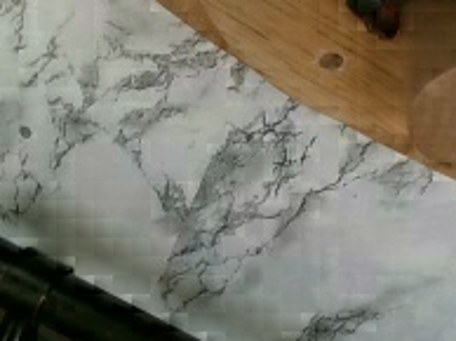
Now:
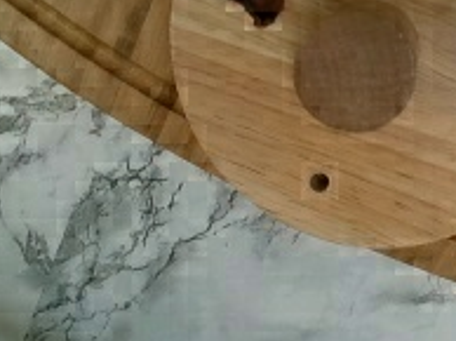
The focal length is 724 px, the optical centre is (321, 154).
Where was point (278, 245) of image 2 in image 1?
[405, 197]
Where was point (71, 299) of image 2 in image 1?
[205, 245]
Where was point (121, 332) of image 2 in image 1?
[251, 276]
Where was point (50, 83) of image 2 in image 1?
[193, 41]
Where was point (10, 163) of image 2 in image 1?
[152, 116]
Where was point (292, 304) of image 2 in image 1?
[417, 252]
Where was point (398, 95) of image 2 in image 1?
moved
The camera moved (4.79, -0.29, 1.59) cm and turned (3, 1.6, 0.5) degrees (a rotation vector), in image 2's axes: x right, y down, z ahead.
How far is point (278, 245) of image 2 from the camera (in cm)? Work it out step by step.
Same point in image 1: (405, 197)
Lens distortion: small
With the camera's turn undone = (405, 197) rotated by (-3, -1.6, -0.5) degrees = (385, 234)
Parallax in x = 385 - 278 = 107 px
Pixels from centre = 385 - 321 = 64 px
Depth = (focal length * move right - pixels from centre * move ahead) / parallax = (724 * 4.79 - 64 * 1.59) / 107 = (3467.96 - 101.76) / 107 = 3366.2 / 107 = 31.5 cm
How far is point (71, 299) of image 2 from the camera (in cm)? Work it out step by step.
Same point in image 1: (205, 245)
Lens distortion: small
With the camera's turn undone = (205, 245) rotated by (-3, -1.6, -0.5) degrees = (184, 285)
Parallax in x = 184 - 71 = 113 px
Pixels from centre = 184 - 321 = -137 px
Depth = (focal length * move right - pixels from centre * move ahead) / parallax = (724 * 4.79 - (-137) * 1.59) / 113 = (3467.96 - (-217.83)) / 113 = 3685.79 / 113 = 32.6 cm
